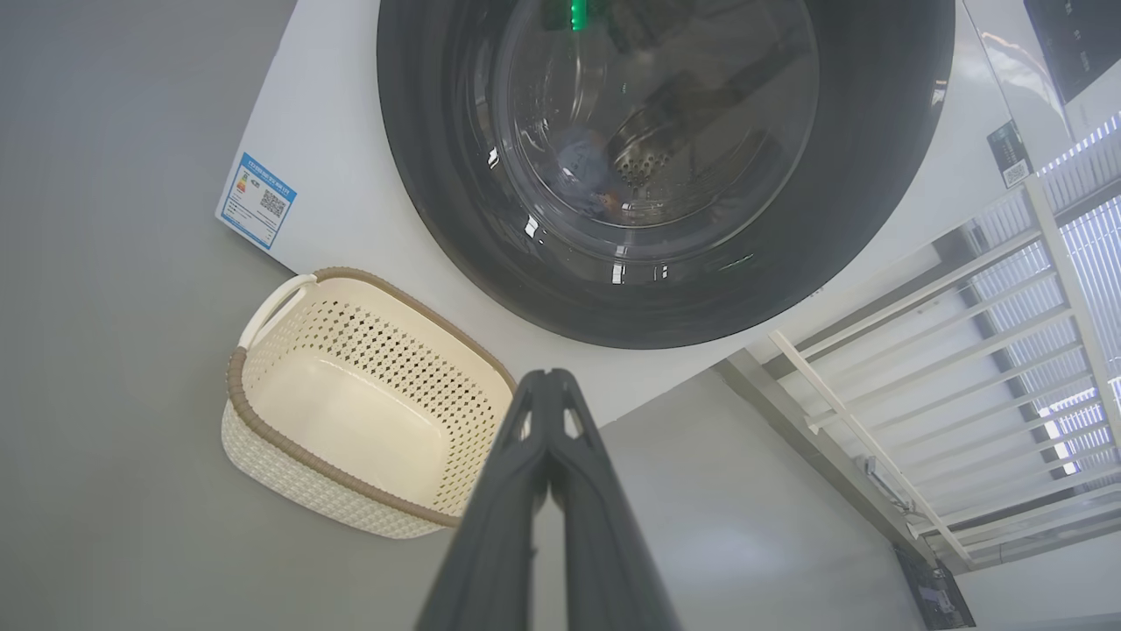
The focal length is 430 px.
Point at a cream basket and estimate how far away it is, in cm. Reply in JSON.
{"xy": [288, 477], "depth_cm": 35.3}
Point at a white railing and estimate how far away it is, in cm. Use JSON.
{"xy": [920, 367], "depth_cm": 139.4}
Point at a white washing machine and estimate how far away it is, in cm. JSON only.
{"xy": [334, 150], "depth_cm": 43.2}
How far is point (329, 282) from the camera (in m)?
0.445
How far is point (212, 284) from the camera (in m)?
0.477
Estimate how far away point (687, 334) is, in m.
0.467
